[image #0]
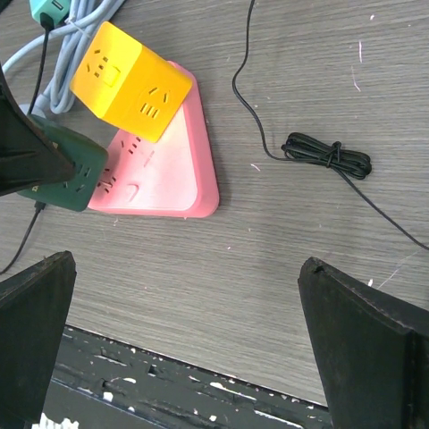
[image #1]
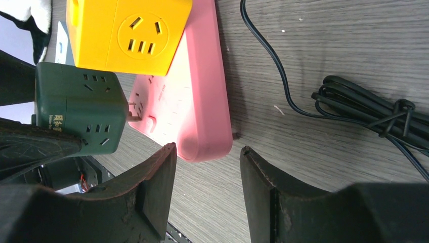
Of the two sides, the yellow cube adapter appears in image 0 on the left.
